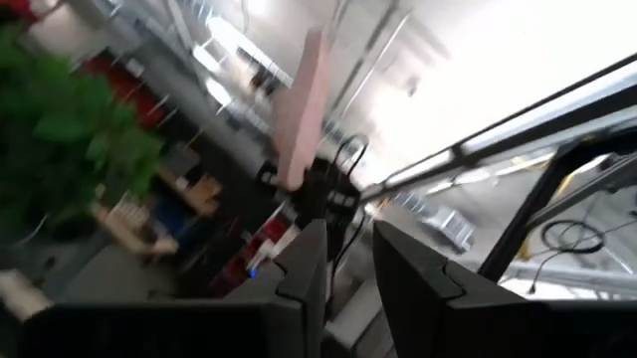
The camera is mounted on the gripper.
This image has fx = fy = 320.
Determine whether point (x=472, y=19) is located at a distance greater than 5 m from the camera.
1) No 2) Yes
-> 1
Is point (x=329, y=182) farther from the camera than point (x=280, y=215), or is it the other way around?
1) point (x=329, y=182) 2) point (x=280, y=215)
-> 2
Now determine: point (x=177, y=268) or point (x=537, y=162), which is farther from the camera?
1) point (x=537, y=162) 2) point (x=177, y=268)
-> 2
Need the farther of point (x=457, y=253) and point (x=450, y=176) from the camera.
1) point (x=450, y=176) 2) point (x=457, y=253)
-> 2
